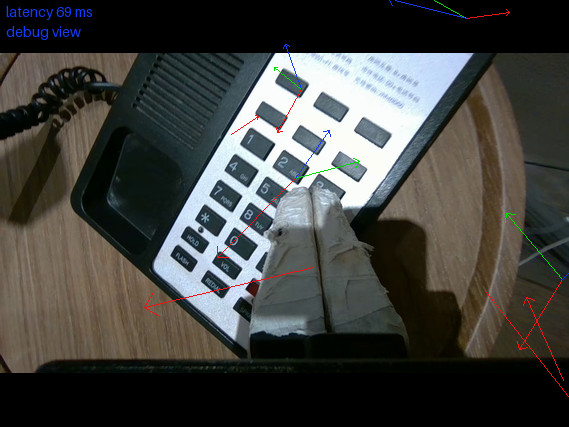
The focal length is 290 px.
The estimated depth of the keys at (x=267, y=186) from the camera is 13.4 cm.
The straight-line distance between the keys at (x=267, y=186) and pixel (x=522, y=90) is 39.7 cm.
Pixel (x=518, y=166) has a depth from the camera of 15.2 cm.
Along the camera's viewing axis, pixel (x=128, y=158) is 16.0 cm out.
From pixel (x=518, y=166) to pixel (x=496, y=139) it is 1.8 cm.
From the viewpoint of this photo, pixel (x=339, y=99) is 12.5 cm away.
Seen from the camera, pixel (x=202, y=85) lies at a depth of 14.1 cm.
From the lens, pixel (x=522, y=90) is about 35.3 cm away.
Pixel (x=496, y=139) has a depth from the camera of 15.5 cm.
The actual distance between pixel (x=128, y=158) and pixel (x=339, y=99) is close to 11.7 cm.
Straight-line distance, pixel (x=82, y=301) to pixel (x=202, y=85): 16.7 cm.
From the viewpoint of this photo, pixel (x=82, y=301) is 19.9 cm away.
